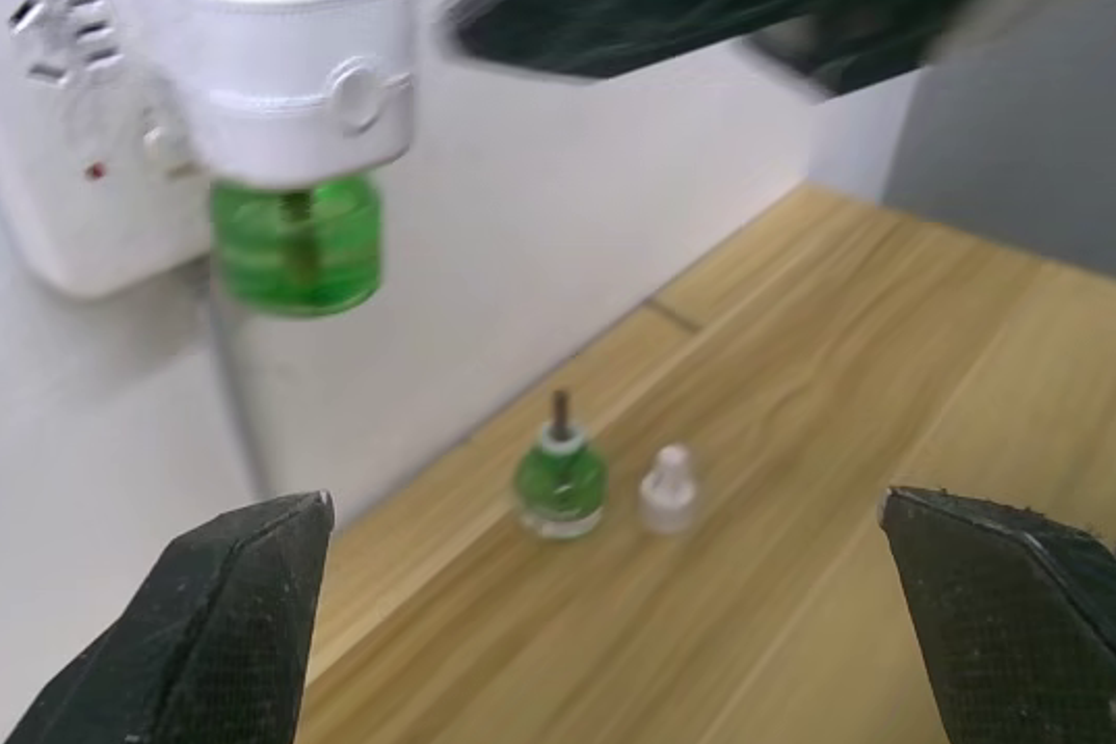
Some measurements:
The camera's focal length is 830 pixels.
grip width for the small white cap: 27 mm
